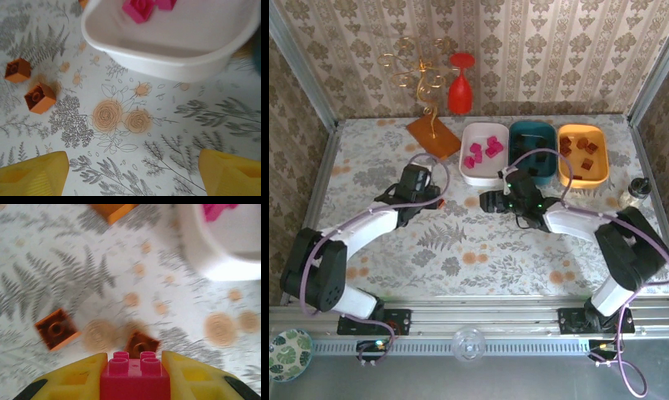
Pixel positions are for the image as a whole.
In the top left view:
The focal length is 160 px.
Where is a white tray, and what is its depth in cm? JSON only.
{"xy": [171, 61], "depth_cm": 11.9}
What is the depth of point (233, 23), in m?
0.173
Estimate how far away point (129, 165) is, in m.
0.168
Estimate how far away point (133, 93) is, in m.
0.195
